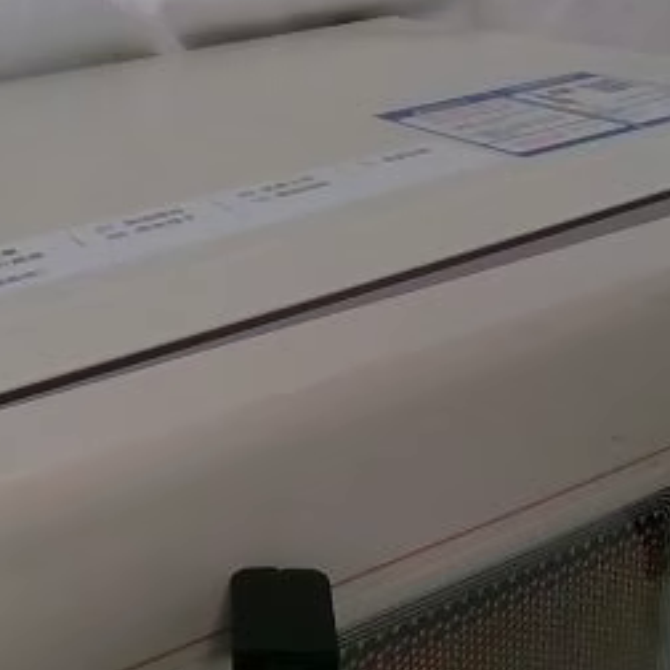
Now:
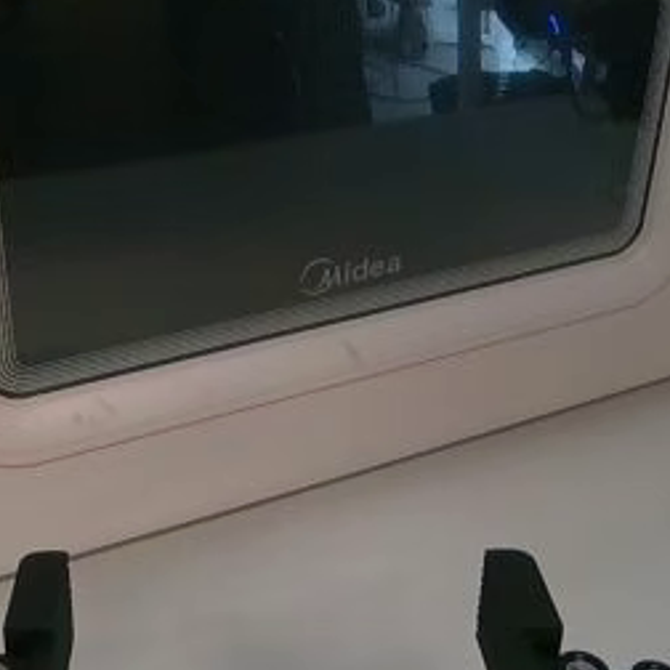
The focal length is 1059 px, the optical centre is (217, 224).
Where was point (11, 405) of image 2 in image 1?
out of view
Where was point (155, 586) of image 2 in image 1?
out of view
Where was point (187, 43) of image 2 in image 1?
out of view
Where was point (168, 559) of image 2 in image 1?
out of view
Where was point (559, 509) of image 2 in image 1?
out of view
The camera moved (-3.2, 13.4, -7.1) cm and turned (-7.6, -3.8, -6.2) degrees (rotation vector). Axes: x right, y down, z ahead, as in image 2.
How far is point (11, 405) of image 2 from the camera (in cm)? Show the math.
In image 1: out of view, so can't triangulate
Depth ≈ 28.5 cm
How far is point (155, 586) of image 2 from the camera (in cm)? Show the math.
In image 1: out of view, so can't triangulate
Depth ≈ 31.4 cm
